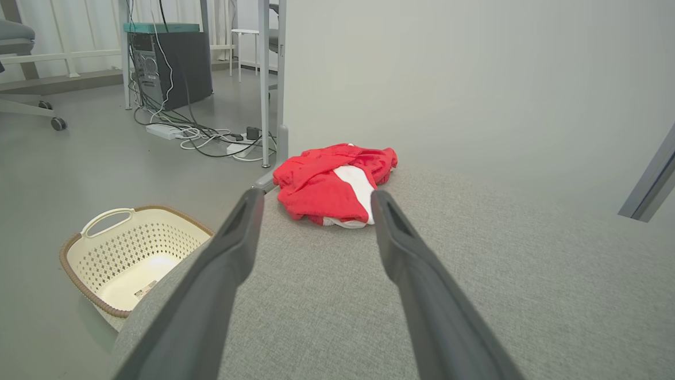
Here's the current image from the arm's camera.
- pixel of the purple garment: not in view
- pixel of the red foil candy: no red foil candy in view
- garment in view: true
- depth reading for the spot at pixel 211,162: 125.8 centimeters
